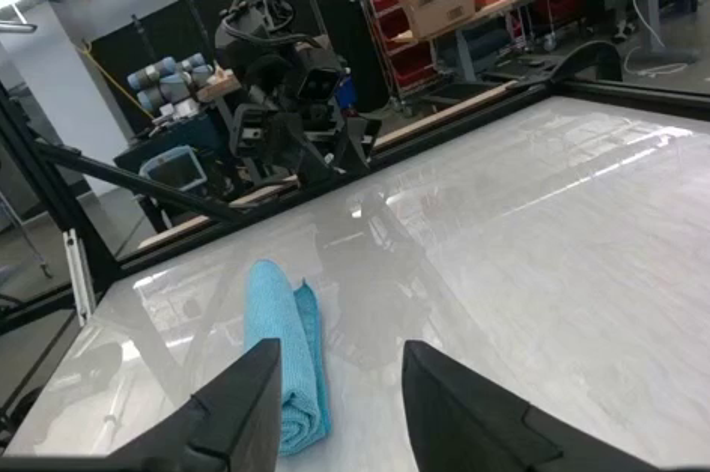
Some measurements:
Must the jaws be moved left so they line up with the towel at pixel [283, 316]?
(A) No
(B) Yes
B

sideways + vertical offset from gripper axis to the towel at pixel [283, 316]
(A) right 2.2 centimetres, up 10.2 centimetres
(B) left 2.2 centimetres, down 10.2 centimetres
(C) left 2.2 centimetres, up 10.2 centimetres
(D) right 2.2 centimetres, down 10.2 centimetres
B

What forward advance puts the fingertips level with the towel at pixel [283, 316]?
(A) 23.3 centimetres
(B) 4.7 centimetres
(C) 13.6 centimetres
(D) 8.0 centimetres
A

